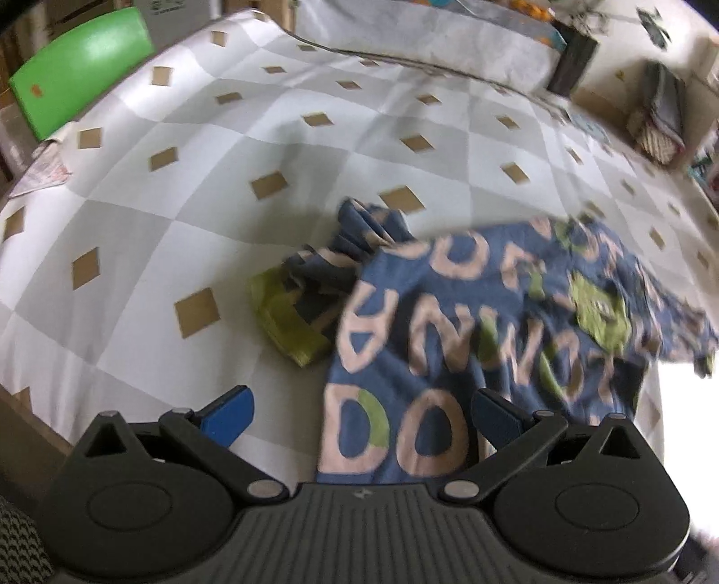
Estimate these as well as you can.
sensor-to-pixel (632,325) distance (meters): 0.314
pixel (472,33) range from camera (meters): 1.052
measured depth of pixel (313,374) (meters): 0.269
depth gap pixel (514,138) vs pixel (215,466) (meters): 0.475
